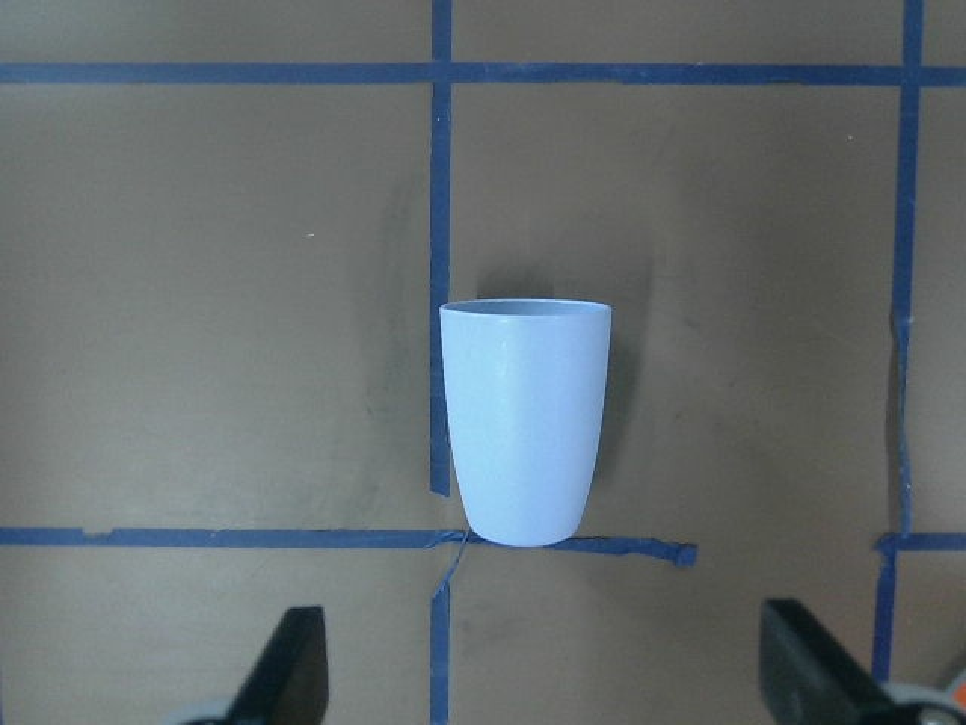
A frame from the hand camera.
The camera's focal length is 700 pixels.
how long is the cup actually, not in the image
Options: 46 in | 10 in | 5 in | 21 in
5 in

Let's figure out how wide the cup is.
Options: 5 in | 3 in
3 in

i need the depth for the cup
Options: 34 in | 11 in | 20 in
11 in

